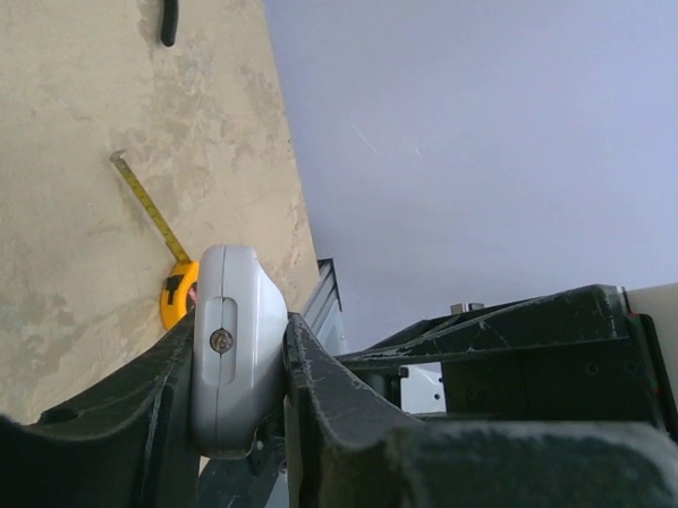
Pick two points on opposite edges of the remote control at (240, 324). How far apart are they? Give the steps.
Physical size ~ 4.7 cm
Opposite edges: (234, 458), (244, 245)
Size in the image = sqrt((244 - 234)**2 + (458 - 245)**2) = 213 px
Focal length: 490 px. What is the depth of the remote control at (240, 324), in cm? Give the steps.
Depth = focal length * physical size / size in the image = 490 * 4.7 / 213 = 10.8 cm
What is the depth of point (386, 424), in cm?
7.0
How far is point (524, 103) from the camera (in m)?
0.648
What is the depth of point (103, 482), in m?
0.051
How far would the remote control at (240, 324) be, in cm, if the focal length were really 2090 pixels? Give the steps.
Depth = focal length * physical size / size in the image = 2090 * 4.7 / 213 = 46.1 cm
